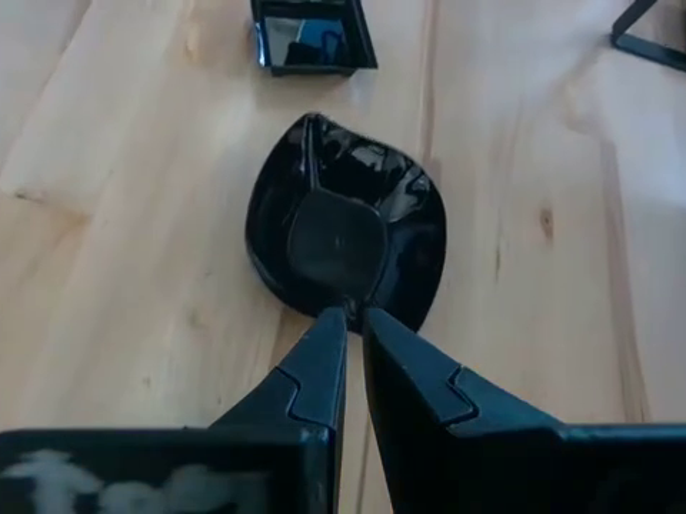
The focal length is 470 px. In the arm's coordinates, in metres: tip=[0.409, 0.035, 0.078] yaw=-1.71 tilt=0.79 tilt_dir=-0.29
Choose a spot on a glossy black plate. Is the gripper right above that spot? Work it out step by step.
Glossy black plate: at (345, 223)
Spot straight below the gripper: (312, 389)
Error right in the picture ≈ 0.012 m
Error up in the picture ≈ 0.071 m
Picture right, in the arm's axes = (cos(yaw), sin(yaw)) = (cos(-1.71), sin(-1.71)) = (-0.139, -0.990)
Picture up, in the arm's axes = (-sin(yaw), cos(yaw)) = (0.990, -0.139)
Move = error right · picture right + error up · picture up = 0.012 · (-0.139, -0.990) + 0.071 · (0.990, -0.139) = (0.069, -0.022) m
Goal = tip + move = (0.409, 0.035) + (0.069, -0.022) = (0.478, 0.013) m
Length of the move = √(0.069² + (-0.022)²) = 0.072 m
Lined up (within 0.02 m)? 0.072 ≥ 0.02, so no
